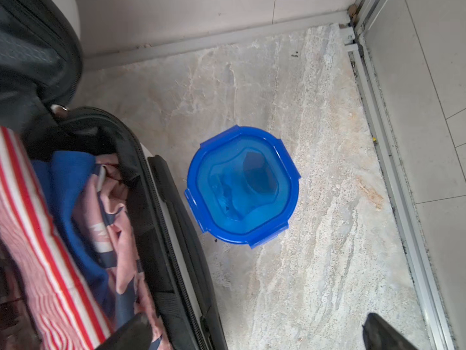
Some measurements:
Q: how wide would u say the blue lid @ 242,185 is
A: 3.4 in
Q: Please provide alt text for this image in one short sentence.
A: A container with a blue lid rests on a pale, marbled floor beside an open suitcase of clothing.
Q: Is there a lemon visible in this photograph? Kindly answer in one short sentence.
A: No, there is no lemon visible in the photograph.
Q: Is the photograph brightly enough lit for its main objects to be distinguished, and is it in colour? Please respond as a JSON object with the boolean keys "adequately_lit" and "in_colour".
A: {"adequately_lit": true, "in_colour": true}
